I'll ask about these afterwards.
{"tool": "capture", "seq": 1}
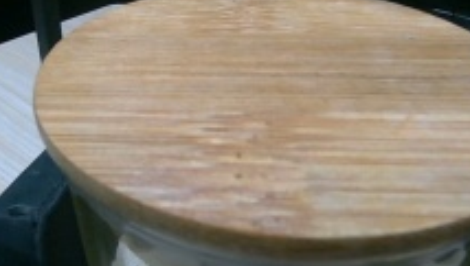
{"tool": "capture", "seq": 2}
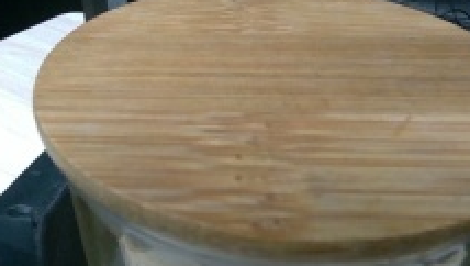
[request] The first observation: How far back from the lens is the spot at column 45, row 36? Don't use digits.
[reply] Twenty-five centimetres.
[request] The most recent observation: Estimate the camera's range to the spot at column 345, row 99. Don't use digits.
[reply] Six centimetres.
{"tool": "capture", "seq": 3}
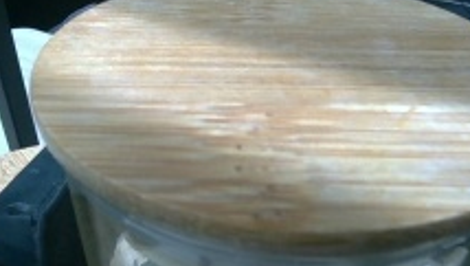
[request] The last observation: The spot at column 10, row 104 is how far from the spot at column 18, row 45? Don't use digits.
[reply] Twenty-nine centimetres.
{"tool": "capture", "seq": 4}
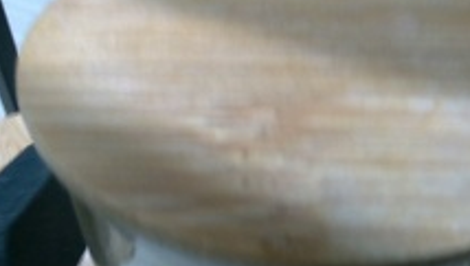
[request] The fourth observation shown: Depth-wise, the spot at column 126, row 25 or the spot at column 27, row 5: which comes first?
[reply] The spot at column 126, row 25.
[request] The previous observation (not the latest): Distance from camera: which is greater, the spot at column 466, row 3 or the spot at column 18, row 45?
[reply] The spot at column 466, row 3.
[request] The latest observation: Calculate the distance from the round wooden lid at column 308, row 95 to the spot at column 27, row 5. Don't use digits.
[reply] Forty-three centimetres.
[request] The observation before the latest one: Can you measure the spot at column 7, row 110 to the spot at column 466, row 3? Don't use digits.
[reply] One hundred ninety-seven centimetres.
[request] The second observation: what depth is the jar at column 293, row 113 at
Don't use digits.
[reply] Six centimetres.
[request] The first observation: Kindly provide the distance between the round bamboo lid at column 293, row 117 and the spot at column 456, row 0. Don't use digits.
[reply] Two hundred twenty-three centimetres.
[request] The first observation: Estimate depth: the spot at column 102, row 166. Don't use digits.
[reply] Five centimetres.
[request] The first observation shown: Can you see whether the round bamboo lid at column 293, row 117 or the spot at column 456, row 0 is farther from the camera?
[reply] The spot at column 456, row 0.
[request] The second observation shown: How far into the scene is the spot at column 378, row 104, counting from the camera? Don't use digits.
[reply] Six centimetres.
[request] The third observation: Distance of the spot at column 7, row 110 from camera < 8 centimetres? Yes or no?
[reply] No.
